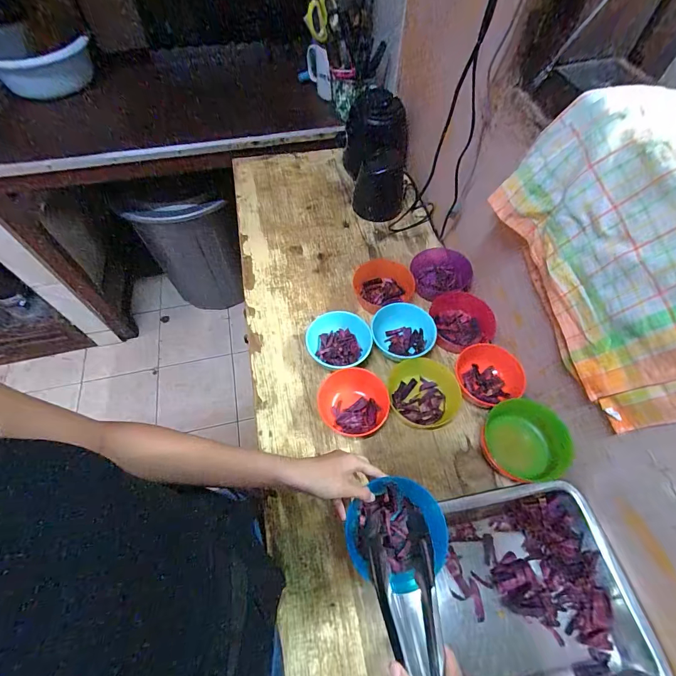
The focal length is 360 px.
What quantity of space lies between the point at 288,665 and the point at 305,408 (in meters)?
0.327

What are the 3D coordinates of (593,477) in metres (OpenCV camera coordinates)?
(0.338, 0.185, 0.475)

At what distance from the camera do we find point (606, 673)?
42.8 centimetres

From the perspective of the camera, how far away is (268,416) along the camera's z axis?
0.594 m

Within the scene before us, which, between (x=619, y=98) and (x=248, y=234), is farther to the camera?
(x=248, y=234)

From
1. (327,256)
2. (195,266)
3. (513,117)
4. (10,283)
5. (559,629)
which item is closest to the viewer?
(559,629)

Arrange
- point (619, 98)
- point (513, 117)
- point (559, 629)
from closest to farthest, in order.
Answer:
point (619, 98) → point (559, 629) → point (513, 117)

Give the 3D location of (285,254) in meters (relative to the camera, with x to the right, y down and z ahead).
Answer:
(-0.113, -0.177, 0.767)

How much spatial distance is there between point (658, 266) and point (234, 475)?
468 mm

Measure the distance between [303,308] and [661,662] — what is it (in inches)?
26.63

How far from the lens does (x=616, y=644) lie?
441 millimetres

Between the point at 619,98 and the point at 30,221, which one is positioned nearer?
the point at 619,98

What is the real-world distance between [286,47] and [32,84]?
620mm

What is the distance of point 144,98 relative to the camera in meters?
0.949

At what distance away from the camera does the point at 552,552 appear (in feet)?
1.601

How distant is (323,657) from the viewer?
44.0 cm

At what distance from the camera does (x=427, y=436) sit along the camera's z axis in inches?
22.77

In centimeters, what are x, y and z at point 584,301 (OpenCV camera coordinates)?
(28.7, -4.2, 41.9)

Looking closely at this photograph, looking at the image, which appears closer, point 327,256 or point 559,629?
point 559,629

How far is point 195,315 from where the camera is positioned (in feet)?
4.929

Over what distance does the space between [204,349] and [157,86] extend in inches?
34.67

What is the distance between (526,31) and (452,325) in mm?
426

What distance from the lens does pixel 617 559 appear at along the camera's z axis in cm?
45.4
